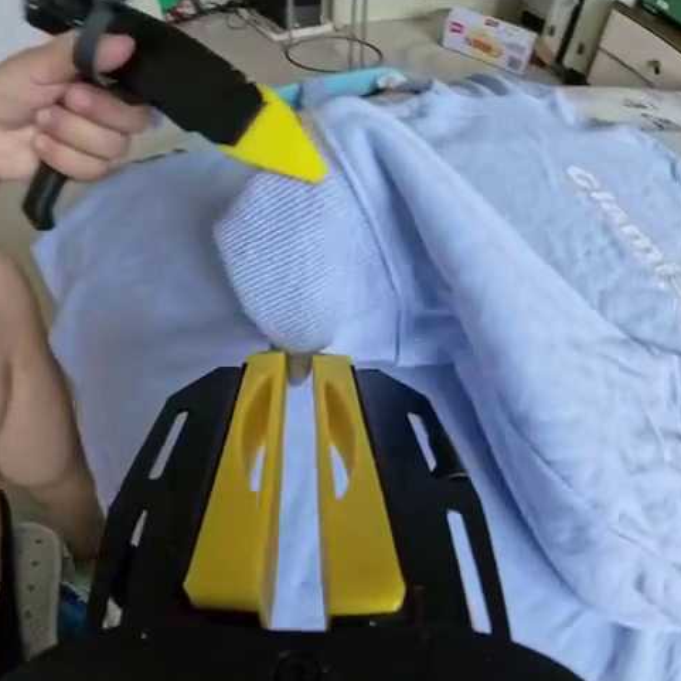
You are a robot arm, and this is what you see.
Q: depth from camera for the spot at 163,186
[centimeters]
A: 27 cm
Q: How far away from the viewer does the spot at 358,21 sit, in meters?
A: 1.43 m
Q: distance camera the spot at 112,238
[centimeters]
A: 25 cm
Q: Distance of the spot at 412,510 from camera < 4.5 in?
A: yep
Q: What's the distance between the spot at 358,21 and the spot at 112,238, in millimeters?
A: 1769 mm
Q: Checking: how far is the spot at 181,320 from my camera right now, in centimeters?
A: 22 cm
